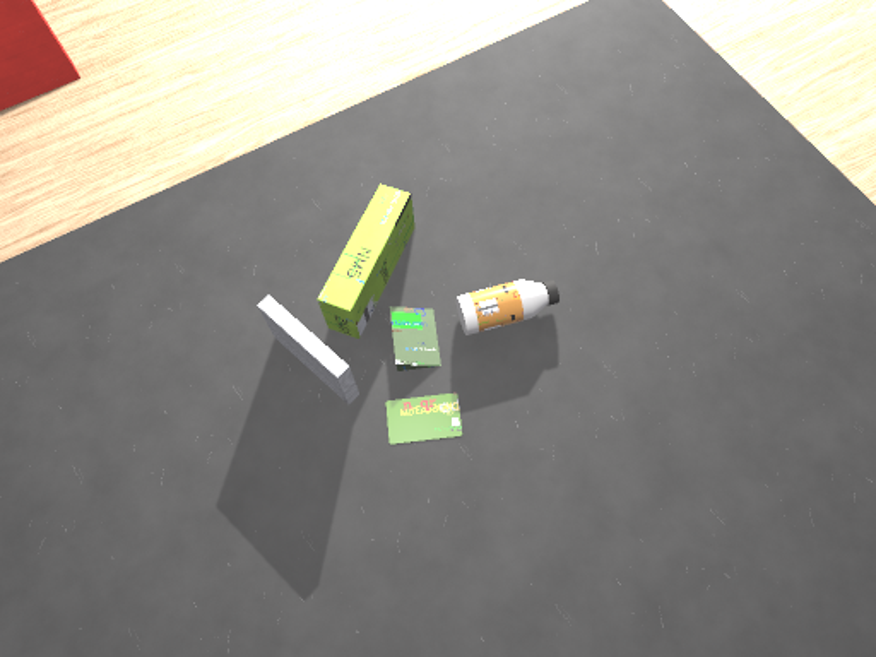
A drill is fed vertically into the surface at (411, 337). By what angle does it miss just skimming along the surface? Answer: 68°
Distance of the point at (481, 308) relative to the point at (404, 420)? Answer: 6 inches
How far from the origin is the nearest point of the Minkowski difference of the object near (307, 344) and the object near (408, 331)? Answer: 2 inches
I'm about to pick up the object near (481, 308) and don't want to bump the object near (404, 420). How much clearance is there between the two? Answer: 3 inches
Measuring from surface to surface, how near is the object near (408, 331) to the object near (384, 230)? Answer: 1 inch
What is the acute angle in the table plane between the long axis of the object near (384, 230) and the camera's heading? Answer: 27°
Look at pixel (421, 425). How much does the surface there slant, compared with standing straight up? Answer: 90°
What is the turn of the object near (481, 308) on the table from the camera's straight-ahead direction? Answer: 79°
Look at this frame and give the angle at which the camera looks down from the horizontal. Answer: 64°
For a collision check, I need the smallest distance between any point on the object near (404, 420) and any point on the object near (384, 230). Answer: 4 inches
